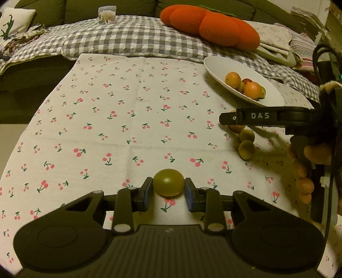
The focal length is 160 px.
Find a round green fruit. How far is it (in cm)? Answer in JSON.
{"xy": [168, 182], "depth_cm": 14.5}
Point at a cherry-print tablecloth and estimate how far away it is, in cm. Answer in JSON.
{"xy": [120, 120], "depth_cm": 22.7}
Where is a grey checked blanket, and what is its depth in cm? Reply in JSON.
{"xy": [132, 40], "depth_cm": 35.9}
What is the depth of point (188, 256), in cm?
4.5
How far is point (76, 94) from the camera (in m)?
0.252
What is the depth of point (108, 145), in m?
0.195
